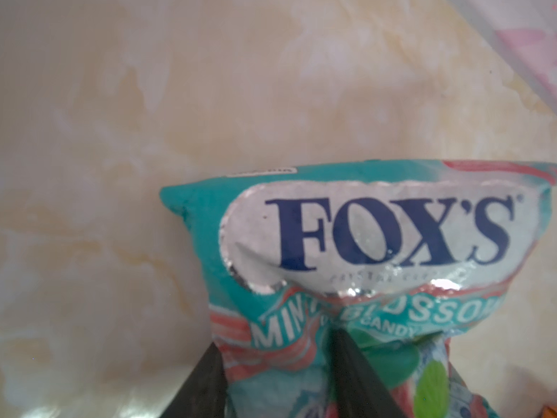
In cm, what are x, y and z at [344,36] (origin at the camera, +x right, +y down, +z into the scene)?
(2.7, -6.5, 9.7)

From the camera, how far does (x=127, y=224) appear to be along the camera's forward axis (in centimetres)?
7.7

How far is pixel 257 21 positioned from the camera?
8.5cm

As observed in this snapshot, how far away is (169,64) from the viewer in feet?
0.253

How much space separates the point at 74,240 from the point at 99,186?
0.017 m

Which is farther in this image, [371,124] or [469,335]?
[469,335]

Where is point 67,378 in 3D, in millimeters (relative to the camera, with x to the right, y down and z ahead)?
(-65, 49, 74)

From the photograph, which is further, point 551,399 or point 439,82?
point 551,399

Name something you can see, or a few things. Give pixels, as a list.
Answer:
- teal snack pouch (373, 236)

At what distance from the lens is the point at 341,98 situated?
0.323 feet

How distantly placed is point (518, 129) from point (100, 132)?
20.7 cm

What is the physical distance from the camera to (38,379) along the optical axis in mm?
72

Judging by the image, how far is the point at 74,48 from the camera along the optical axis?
69 millimetres

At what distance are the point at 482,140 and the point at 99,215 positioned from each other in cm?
17.9

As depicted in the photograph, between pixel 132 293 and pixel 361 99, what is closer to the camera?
pixel 132 293

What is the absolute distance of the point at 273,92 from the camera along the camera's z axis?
0.089 m

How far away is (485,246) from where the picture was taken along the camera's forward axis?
6.1cm
